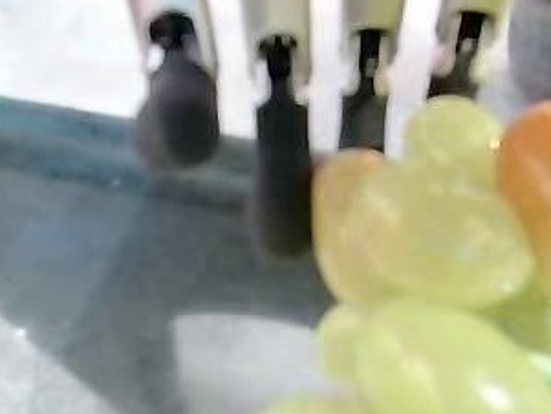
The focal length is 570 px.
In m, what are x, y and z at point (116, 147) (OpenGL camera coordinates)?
(-0.060, 0.022, -0.224)

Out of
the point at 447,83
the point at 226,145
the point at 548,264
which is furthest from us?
the point at 226,145

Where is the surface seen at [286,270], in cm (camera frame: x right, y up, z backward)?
(0.4, -2.1, -18.8)

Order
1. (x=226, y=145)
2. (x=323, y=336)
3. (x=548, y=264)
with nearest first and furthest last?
(x=548, y=264), (x=323, y=336), (x=226, y=145)

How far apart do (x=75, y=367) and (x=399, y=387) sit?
0.120 m

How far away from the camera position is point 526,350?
94 millimetres

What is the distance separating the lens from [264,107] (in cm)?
12.6

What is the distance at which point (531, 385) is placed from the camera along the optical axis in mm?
84

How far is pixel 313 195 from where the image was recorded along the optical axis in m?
0.117

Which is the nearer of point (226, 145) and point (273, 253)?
point (273, 253)

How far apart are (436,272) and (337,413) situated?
0.089ft

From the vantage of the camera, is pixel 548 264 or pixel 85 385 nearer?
pixel 548 264

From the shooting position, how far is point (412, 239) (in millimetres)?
92

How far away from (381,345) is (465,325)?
0.014m

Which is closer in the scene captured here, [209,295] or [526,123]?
[526,123]

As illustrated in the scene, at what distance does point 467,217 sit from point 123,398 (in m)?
0.118

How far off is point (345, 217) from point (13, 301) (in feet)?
0.444

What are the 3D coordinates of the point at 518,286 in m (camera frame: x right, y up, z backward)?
(0.040, -0.013, -0.091)

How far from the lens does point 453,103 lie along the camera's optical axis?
121mm

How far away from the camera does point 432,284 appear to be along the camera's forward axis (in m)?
0.090

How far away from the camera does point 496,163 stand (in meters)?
0.102

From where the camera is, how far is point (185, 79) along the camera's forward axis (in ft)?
0.365
